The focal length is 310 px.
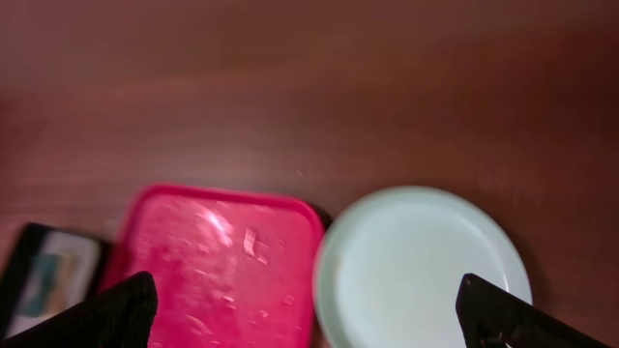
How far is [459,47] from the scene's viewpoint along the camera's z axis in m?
0.38

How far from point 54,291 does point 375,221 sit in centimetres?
47.6

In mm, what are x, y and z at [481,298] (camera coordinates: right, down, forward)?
(46, 33, 83)

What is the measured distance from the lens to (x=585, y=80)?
327 millimetres

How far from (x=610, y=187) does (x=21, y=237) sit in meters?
0.76

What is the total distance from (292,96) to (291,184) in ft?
0.43

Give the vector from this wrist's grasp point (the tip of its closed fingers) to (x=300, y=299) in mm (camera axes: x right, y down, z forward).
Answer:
(-7, 105, 250)

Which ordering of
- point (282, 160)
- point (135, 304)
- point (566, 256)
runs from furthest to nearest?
point (282, 160) > point (566, 256) > point (135, 304)

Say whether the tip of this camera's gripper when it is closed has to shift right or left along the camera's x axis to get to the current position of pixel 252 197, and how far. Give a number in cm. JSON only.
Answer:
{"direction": "left", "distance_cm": 6.8}

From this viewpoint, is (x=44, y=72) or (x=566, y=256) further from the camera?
(x=44, y=72)

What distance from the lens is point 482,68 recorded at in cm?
36.7

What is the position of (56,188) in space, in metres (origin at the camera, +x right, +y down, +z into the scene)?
(-0.434, 0.027, 0.539)

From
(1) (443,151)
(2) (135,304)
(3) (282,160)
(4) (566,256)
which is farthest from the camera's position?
(3) (282,160)

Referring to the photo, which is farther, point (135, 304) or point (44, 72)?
point (44, 72)

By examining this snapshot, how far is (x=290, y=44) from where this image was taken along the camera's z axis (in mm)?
475

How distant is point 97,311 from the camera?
0.227 ft

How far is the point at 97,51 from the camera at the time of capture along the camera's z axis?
63.4cm

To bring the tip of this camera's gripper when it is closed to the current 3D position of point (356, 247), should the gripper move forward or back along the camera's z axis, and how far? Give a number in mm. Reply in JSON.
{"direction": "forward", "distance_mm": 241}

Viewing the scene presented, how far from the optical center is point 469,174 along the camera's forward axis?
1.095 ft

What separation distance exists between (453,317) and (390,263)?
0.07 m

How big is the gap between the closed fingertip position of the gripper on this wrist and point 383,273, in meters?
0.25

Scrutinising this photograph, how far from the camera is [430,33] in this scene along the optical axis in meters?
0.40

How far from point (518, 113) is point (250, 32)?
15.74 inches

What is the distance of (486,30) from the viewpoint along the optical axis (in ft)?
1.25

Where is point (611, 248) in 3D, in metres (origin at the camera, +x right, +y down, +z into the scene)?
(0.270, 0.068, 0.276)

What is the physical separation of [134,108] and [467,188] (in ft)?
1.73

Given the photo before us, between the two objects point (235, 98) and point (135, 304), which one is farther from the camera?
point (235, 98)
